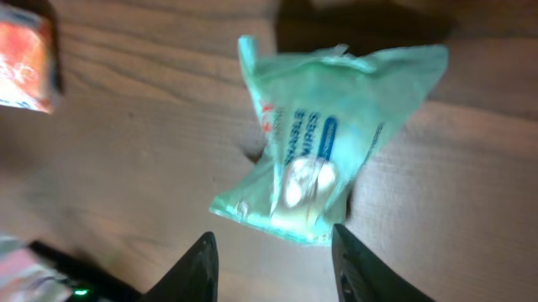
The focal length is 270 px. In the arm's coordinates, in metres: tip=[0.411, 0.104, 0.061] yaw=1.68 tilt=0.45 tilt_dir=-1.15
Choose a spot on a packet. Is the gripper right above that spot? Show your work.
Packet: at (337, 100)
Going straight down, the gripper lands at: (295, 197)
Error right in the image: about 0.008 m
Error up in the image: about 0.039 m
Image right, in the arm's axes = (cos(yaw), sin(yaw)) = (cos(1.68), sin(1.68)) = (-0.109, 0.994)
Image up, in the arm's axes = (-sin(yaw), cos(yaw)) = (-0.994, -0.109)
Move = error right * image right + error up * image up = 0.008 * (-0.109, 0.994) + 0.039 * (-0.994, -0.109) = (-0.040, 0.004) m
New position = tip + move = (0.411, 0.104) + (-0.040, 0.004) = (0.371, 0.108) m
Distance to move = sqrt((-0.040)^2 + 0.004^2) = 0.040 m
Lined up (within 0.02 m)? 0.040 >= 0.02, so no
